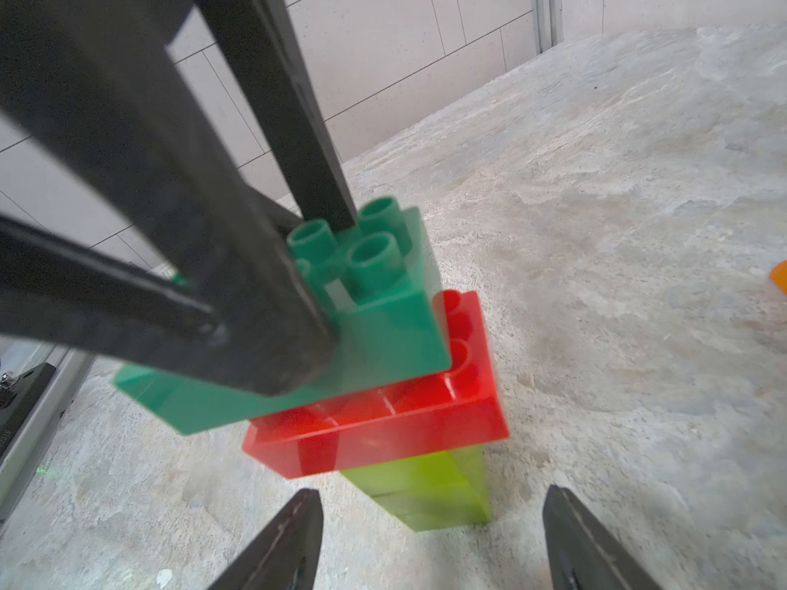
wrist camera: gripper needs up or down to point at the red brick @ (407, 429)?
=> up
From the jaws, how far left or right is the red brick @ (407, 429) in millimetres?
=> left: 6 mm
